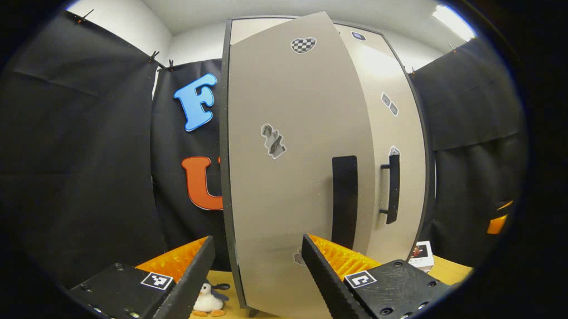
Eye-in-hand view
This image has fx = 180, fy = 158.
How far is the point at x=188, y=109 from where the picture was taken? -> 80.8 cm
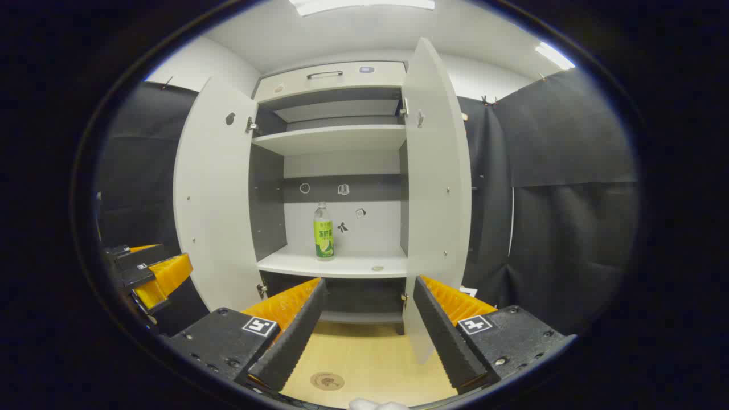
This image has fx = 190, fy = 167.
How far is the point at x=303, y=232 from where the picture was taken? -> 29.7 cm
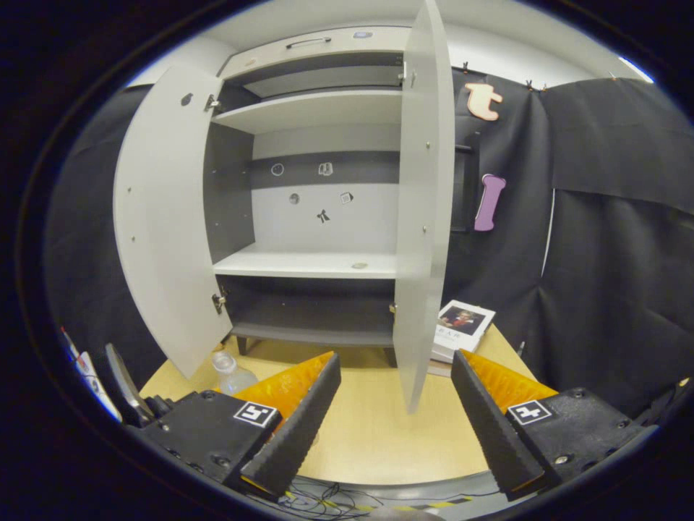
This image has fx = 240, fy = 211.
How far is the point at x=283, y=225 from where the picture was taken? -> 30.7 cm
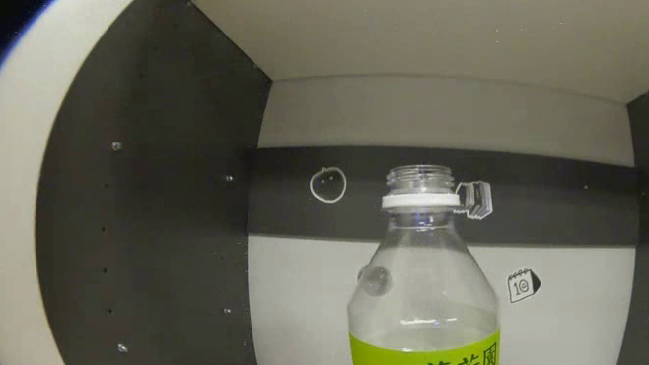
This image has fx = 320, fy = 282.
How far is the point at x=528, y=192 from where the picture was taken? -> 27.9 cm
